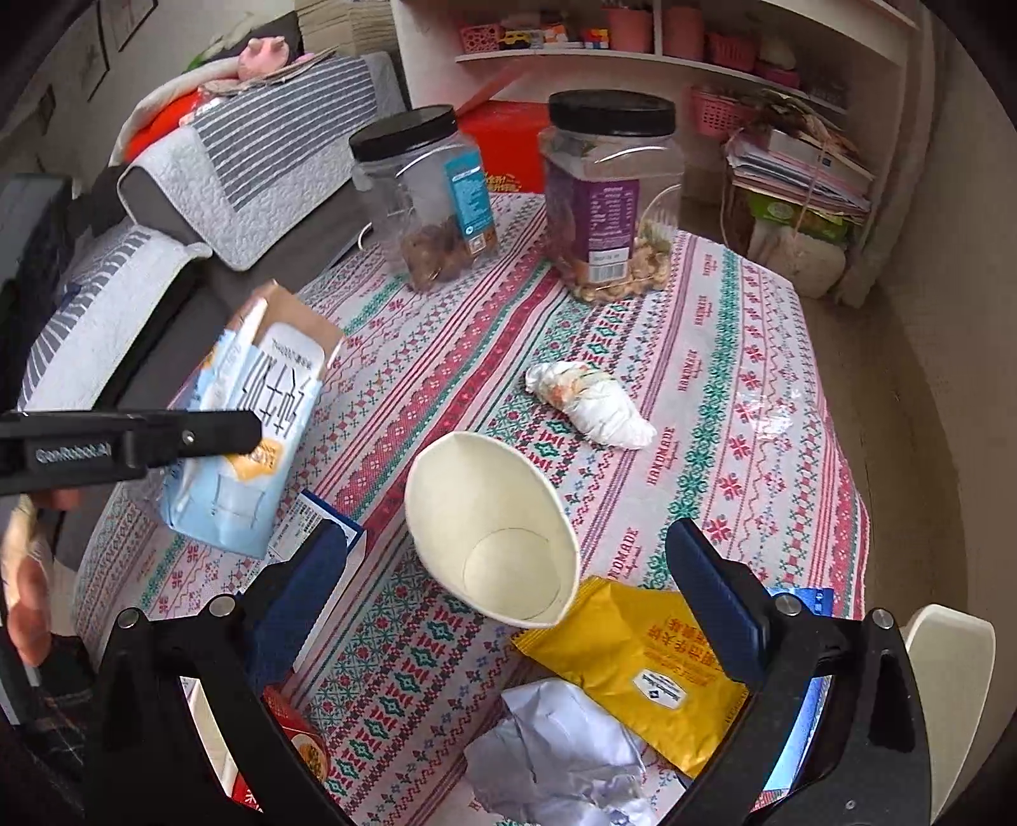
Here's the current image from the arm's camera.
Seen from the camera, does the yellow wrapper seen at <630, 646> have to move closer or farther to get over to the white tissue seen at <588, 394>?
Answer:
Farther
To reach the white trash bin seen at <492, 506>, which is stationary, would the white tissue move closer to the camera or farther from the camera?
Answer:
Closer
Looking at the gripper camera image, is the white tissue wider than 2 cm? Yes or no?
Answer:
Yes
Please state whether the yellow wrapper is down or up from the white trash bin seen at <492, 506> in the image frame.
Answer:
Down
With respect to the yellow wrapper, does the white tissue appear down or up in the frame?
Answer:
Up
